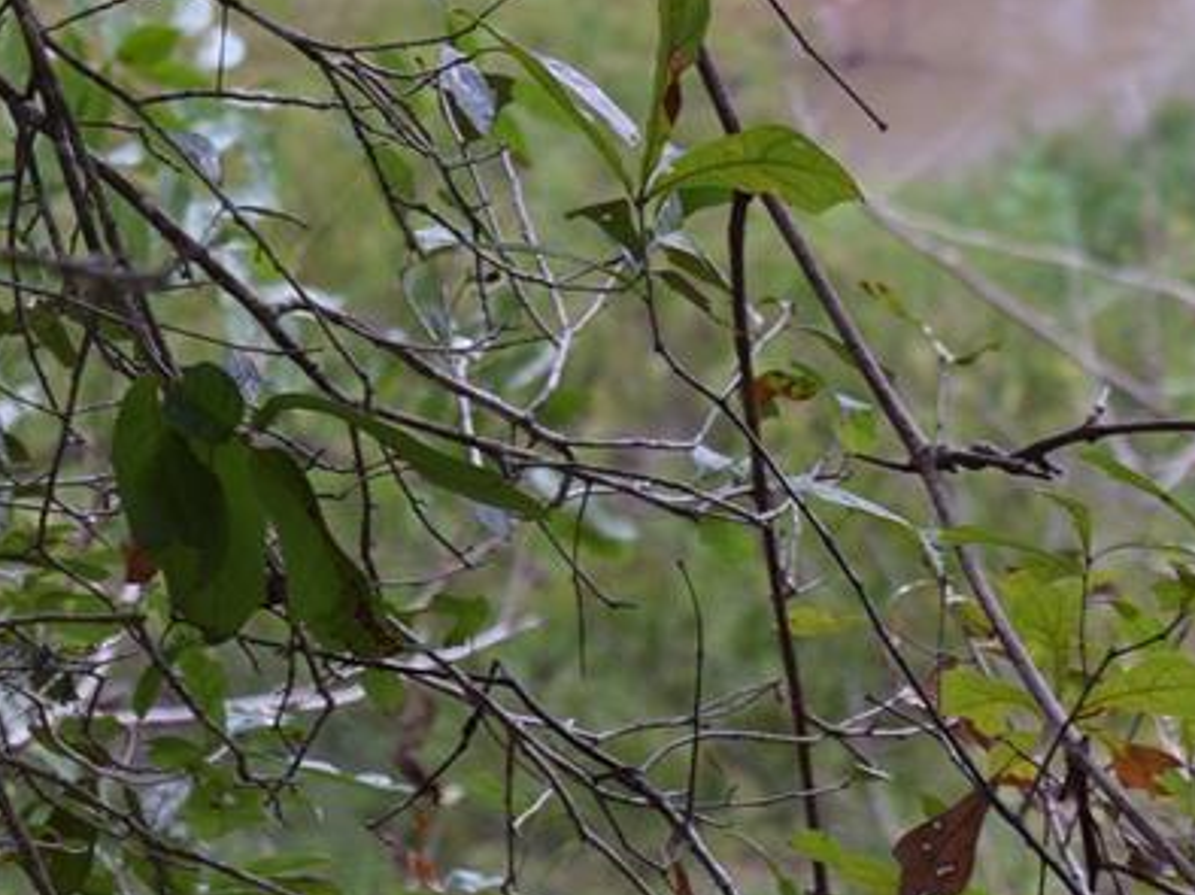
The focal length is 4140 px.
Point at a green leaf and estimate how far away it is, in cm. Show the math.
Location: (417, 453)
Edges: (262, 401), (547, 511)
Size in pixels = sqrt((547 - 262)^2 + (511 - 401)^2) = 305 px
Physical size ≈ 8.4 cm
Depth = focal length * physical size / size in pixels = 4140 * 8.4 / 305 = 114.0 cm
